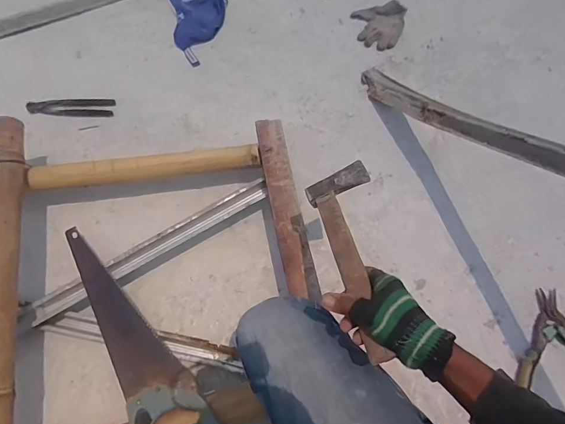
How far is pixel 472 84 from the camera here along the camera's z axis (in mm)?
1047

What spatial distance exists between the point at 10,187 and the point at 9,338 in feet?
0.933

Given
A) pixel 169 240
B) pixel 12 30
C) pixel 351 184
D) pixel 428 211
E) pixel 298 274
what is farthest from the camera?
pixel 12 30

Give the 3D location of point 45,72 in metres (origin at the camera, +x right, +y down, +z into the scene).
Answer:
(-0.644, -0.377, 1.000)

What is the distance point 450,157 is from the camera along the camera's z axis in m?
0.912

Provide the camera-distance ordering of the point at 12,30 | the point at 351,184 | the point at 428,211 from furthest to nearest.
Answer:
the point at 12,30 → the point at 428,211 → the point at 351,184

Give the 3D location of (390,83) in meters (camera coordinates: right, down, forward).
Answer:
(0.280, -0.334, 0.978)

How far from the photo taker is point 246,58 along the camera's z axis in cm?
102.5

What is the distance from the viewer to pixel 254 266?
0.821 metres

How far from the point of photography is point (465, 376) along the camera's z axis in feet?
1.324

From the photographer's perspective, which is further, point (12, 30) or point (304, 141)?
point (12, 30)

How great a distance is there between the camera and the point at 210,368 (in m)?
0.735

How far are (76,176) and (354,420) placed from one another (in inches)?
28.06

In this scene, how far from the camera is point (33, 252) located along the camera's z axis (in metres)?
0.878

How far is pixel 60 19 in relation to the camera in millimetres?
1073

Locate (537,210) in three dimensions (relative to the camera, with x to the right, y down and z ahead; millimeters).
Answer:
(581, -3, 859)

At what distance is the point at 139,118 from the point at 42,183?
29.5cm

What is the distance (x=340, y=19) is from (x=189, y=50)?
0.449 metres

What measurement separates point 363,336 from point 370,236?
419 millimetres

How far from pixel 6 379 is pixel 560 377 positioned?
1.040m

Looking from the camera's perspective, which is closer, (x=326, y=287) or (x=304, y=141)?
(x=326, y=287)

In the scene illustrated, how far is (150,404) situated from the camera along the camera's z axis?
617 mm

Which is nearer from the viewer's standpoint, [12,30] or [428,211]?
[428,211]
